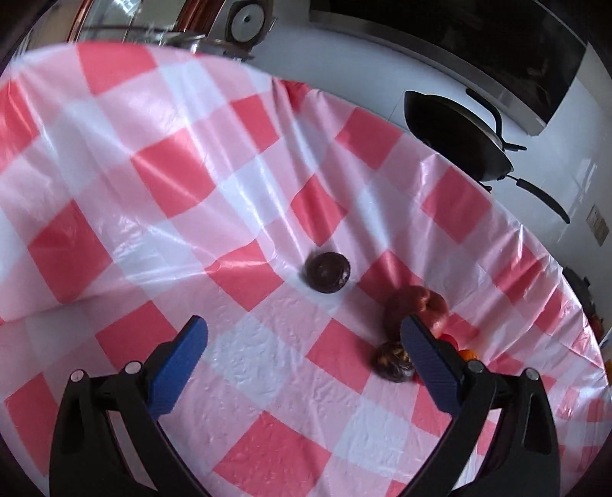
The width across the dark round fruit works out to 47 millimetres.
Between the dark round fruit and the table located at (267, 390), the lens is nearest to the table.
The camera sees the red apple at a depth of 199 millimetres.
